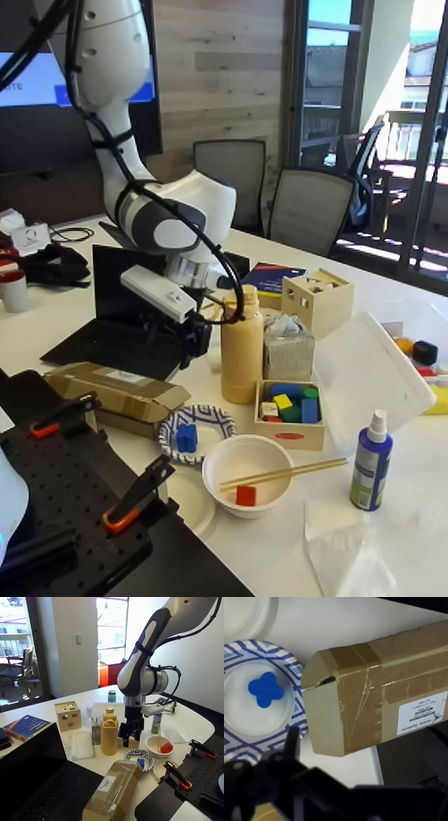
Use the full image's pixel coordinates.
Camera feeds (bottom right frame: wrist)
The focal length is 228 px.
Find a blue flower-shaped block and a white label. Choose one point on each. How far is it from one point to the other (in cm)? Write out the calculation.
Blue flower-shaped block: pixel (266, 690), depth ≈ 27.8 cm
White label: pixel (423, 713), depth ≈ 31.9 cm
Gap across the image ≈ 21.3 cm
Depth gap = 31.9 - 27.8 = 4.1 cm
Total distance = sqrt(gap across the image^2 + depth gap^2) = sqrt(21.3^2 + 4.1^2) = 21.7 cm
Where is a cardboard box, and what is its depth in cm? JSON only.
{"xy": [406, 684], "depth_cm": 28.2}
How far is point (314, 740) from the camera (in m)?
0.294
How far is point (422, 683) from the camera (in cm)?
29.1
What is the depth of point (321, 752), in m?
0.300
